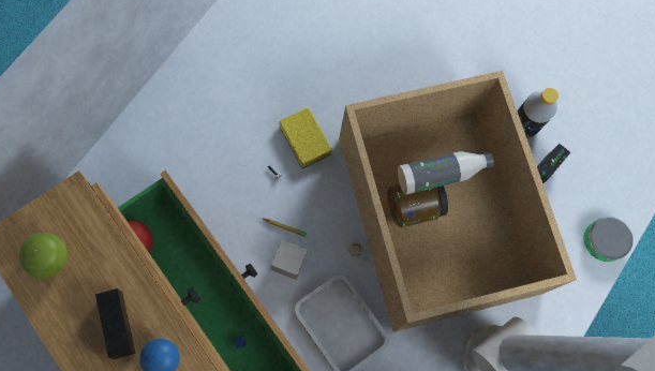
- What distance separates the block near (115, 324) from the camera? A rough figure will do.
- Roughly 103 cm
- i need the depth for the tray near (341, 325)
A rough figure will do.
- Roughly 136 cm
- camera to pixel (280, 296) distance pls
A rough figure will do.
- Roughly 137 cm
